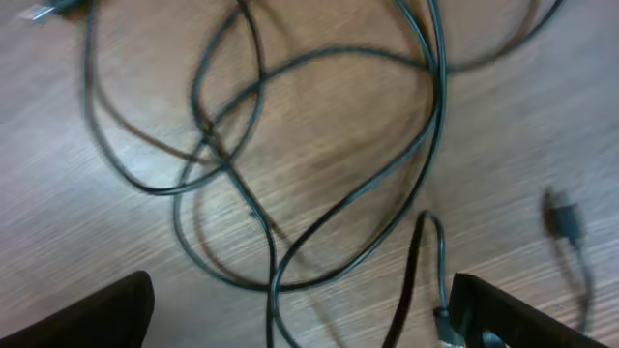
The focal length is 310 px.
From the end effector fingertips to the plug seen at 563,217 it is 5.9in.
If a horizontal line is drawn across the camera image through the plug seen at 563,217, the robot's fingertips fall below it.
